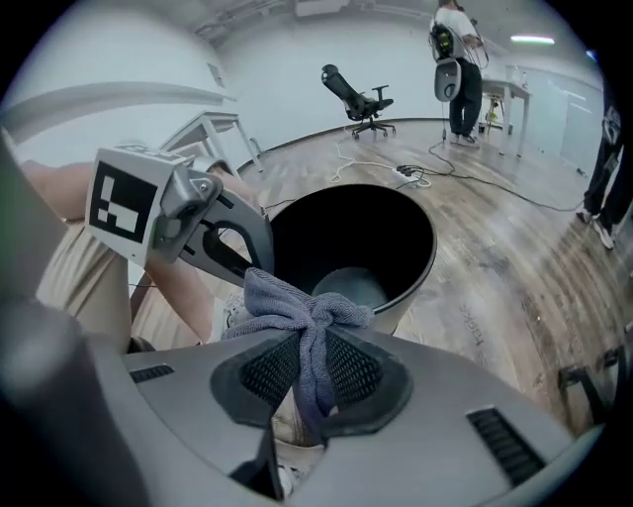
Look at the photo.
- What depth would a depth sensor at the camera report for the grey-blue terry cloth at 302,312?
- roughly 10.3 centimeters
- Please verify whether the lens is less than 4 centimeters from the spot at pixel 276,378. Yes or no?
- no
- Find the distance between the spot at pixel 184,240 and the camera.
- roughly 11.7 centimeters
